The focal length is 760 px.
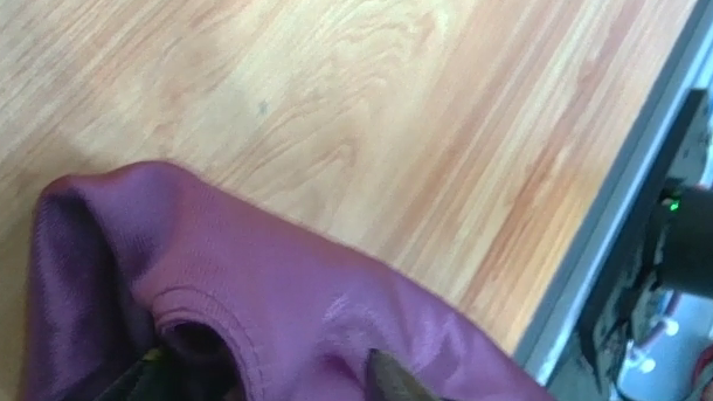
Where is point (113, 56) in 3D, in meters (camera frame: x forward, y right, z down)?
(0.139, -0.045, -0.026)

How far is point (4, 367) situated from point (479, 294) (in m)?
0.204

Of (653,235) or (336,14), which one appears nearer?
(336,14)

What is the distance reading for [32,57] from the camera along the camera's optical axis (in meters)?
0.125

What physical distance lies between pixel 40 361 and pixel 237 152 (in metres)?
0.065

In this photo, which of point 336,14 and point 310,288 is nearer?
point 310,288

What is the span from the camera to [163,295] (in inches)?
5.12

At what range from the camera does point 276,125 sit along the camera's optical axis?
18.2cm

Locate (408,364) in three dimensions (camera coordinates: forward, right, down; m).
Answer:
(0.206, 0.014, 0.045)

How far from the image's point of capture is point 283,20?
17.7 centimetres

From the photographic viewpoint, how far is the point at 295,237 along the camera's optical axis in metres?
0.166

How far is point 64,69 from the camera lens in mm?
131

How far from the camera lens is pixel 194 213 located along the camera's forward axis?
14.3 centimetres

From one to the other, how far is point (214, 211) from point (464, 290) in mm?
158

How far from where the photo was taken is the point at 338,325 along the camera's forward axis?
17.1 centimetres

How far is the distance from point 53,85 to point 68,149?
0.038 ft

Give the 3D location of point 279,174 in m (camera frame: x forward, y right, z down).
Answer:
(0.186, -0.019, -0.006)

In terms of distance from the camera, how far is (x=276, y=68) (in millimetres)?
178

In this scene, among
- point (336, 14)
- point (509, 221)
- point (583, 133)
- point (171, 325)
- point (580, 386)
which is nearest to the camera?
point (171, 325)

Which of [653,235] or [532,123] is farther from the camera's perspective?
[653,235]

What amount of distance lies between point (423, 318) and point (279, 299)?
2.77 inches

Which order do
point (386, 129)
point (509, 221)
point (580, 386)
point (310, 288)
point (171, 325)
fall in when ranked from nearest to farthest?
1. point (171, 325)
2. point (310, 288)
3. point (386, 129)
4. point (509, 221)
5. point (580, 386)

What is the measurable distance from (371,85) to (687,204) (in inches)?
11.83
